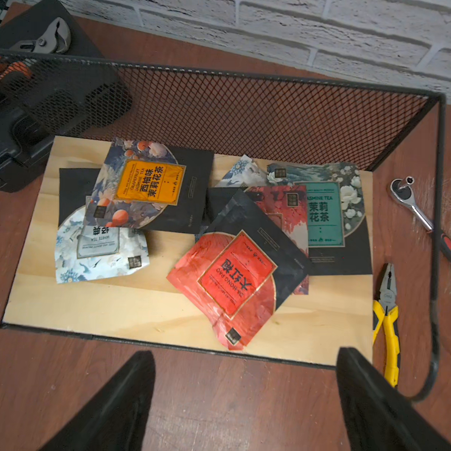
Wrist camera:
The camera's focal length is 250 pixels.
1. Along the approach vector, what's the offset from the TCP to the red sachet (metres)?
0.097 m
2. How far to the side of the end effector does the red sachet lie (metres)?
0.017 m to the left
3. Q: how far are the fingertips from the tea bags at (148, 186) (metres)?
0.169 m
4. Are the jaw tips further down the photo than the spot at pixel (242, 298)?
yes
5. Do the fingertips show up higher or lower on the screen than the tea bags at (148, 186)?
lower
